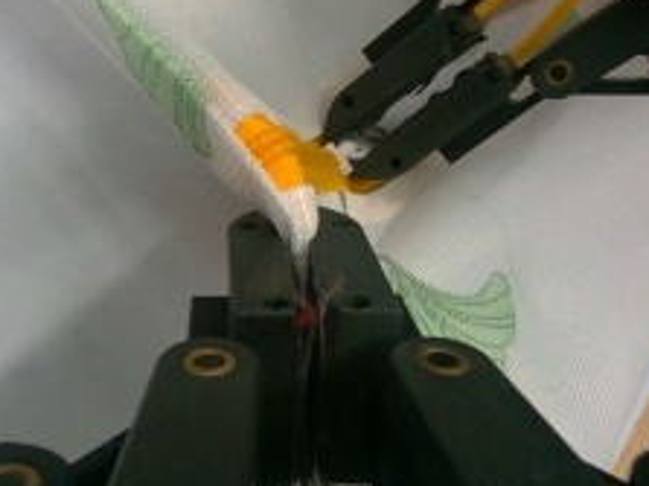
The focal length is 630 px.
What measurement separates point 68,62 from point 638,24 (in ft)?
0.41

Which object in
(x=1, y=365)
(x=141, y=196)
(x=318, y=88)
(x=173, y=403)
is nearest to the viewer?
(x=173, y=403)

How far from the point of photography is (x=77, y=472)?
0.197ft

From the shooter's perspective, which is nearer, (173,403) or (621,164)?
(173,403)

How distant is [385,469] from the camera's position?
0.252ft

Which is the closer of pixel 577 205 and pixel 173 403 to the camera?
pixel 173 403

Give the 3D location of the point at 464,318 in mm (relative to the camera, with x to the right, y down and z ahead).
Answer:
(34, 19, 165)

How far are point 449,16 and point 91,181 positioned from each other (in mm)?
88

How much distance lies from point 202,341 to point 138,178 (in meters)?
0.08

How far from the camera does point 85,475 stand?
2.40 inches

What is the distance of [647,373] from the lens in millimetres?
186

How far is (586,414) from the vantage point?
0.563 feet

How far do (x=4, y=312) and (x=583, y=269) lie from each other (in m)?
0.15

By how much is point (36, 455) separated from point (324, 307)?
0.126ft

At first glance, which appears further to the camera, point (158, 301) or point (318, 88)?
point (318, 88)

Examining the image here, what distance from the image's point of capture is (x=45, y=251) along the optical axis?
124mm

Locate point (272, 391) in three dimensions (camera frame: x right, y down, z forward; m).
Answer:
(-0.007, 0.019, 0.079)

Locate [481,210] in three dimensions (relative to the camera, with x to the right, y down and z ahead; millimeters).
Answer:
(43, -9, 184)

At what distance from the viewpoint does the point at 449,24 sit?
147 millimetres

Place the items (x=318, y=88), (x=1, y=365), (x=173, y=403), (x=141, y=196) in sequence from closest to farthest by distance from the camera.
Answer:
(x=173, y=403)
(x=1, y=365)
(x=141, y=196)
(x=318, y=88)

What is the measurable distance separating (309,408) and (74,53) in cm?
10.9

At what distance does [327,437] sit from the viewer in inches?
3.17

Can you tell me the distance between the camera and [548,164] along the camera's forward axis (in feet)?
0.67
